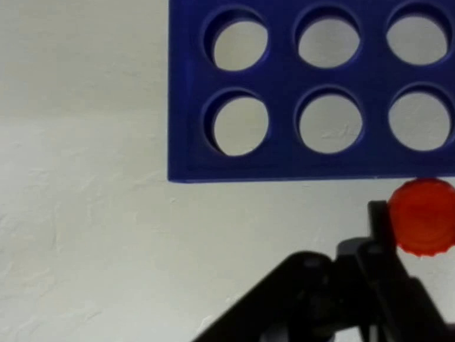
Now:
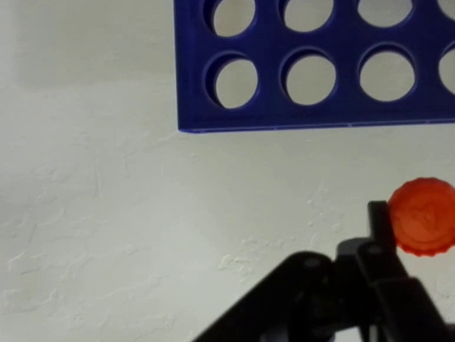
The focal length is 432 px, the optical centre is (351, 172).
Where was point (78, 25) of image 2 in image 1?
[43, 51]
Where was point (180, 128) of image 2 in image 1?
[171, 178]
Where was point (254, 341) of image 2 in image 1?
on the gripper
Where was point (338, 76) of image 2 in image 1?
[365, 120]
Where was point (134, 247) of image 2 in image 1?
[97, 308]
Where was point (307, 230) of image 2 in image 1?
hidden
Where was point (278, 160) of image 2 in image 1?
[269, 207]
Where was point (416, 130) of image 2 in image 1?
hidden
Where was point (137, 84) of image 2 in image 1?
[109, 119]
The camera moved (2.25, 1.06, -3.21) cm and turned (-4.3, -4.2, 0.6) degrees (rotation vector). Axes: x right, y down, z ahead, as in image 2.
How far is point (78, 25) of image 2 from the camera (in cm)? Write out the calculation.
Match in image 1: (43, 51)
Lens distortion: small
Without the rotation = (43, 51) rotated by (4.3, 4.2, -0.6) degrees = (81, 25)
Shift in x = 81 − 78 = 3 px, too small to triangulate
Depth ≈ 32.3 cm
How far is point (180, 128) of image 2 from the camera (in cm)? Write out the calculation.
Match in image 1: (171, 178)
Lens distortion: small
Without the rotation = (171, 178) rotated by (4.3, 4.2, -0.6) degrees = (207, 147)
Shift in x = 207 − 180 = 27 px
Pixels from centre = 207 − 351 = -144 px
Depth = (focal length × move right − pixels from centre × move ahead) ÷ shift = (432 × 2.25 − (-144) × (-3.21)) ÷ 27 = (972 − 462.24) ÷ 27 = 509.76 ÷ 27 = 18.9 cm
